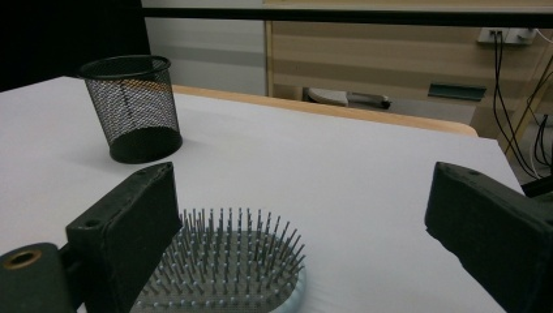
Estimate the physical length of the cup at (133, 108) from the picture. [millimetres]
125

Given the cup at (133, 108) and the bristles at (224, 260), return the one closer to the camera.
bristles

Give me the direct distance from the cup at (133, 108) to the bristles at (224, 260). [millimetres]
184

